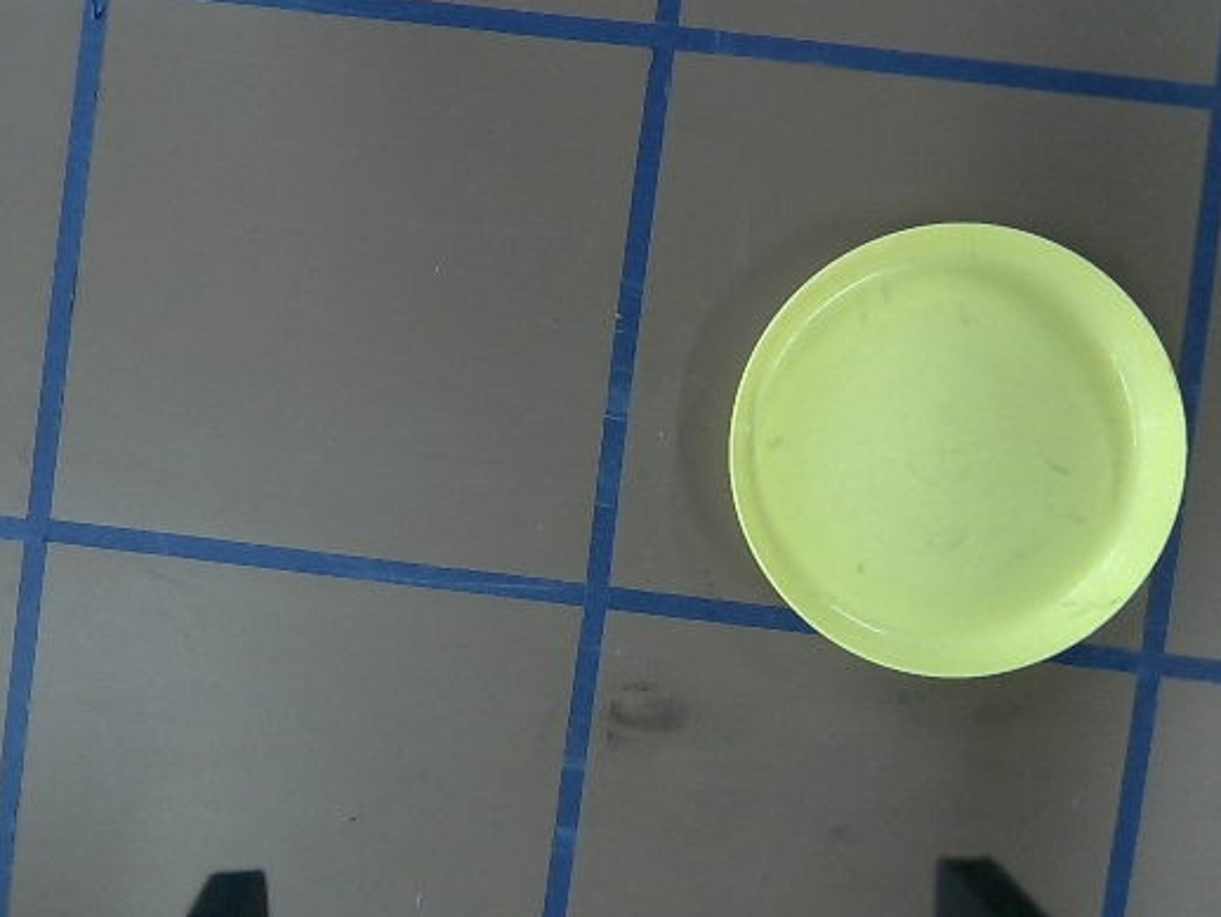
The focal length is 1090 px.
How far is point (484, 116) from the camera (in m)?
0.46
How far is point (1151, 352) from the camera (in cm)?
44.4
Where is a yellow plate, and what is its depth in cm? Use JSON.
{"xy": [960, 441], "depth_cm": 45.8}
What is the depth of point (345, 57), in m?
0.46
